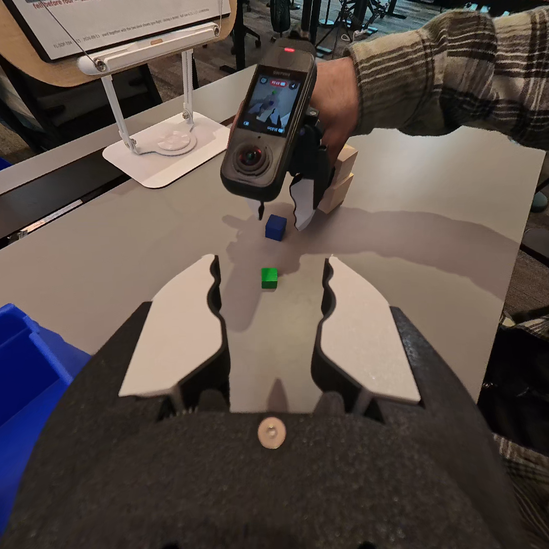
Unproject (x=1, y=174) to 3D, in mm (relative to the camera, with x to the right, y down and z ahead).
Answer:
(-462, -169, 390)

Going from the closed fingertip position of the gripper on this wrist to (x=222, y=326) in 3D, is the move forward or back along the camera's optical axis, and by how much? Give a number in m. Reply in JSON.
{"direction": "back", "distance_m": 0.064}

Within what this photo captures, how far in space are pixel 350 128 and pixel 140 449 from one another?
0.922 ft

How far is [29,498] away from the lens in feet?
0.140

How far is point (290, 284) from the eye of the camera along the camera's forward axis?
31.0 centimetres

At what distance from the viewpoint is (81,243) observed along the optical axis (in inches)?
12.89

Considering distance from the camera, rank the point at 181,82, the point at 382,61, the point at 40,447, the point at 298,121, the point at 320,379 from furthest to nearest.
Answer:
1. the point at 181,82
2. the point at 382,61
3. the point at 298,121
4. the point at 320,379
5. the point at 40,447

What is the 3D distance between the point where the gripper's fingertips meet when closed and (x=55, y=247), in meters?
0.354

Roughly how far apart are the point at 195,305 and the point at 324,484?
0.066m

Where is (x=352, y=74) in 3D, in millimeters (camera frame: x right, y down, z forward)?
(71, -181, 209)

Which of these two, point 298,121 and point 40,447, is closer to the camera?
point 40,447

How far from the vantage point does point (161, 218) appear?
359 millimetres

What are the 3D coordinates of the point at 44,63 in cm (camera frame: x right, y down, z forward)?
(-24.7, -22.6, 24.8)

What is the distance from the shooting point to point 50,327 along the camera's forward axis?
26.6 centimetres

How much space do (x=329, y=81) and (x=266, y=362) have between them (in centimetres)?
28.3

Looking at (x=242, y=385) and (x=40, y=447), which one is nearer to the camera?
(x=40, y=447)

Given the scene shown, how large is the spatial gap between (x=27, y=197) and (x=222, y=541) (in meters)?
0.534

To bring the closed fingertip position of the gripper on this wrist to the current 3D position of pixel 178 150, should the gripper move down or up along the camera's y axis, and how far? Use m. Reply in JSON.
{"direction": "up", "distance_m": 0.225}

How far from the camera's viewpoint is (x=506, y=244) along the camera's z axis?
1.197ft

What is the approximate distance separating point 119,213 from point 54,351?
0.857 ft

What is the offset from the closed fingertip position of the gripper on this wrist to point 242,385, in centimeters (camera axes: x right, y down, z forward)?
(-3.3, 12.8, 10.2)

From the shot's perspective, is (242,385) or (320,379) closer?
(320,379)

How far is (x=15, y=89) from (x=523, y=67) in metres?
1.255

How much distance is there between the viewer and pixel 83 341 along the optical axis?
0.260m

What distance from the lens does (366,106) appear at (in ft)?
0.713

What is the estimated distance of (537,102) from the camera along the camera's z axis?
205 millimetres

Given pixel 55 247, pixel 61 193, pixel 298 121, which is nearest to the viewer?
pixel 298 121
